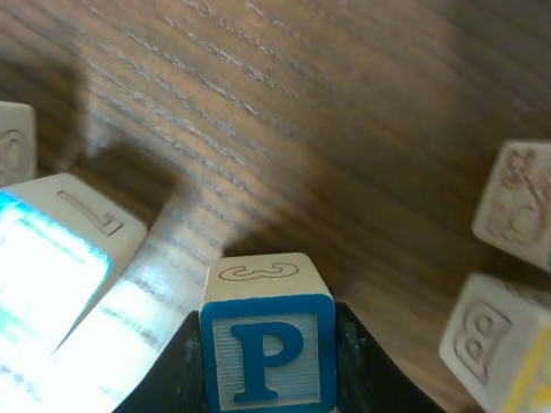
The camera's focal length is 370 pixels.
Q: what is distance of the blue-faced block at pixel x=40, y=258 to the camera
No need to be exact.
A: roughly 79mm
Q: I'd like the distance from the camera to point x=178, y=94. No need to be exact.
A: roughly 102mm
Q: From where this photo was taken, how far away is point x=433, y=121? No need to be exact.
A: roughly 108mm
